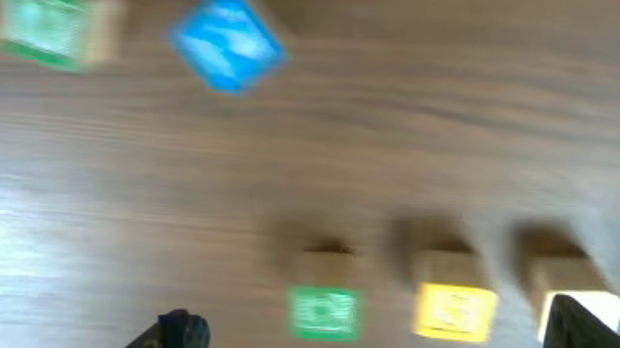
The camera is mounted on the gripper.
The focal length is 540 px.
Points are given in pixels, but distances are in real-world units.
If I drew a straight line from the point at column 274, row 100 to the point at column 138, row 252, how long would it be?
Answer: ~0.112 meters
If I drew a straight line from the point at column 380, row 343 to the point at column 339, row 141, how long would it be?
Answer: ~0.119 meters
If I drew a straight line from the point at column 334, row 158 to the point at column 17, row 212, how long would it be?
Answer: ~0.166 meters
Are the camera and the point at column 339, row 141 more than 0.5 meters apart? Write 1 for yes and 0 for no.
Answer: 0
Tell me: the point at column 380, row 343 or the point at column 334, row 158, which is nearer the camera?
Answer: the point at column 334, row 158
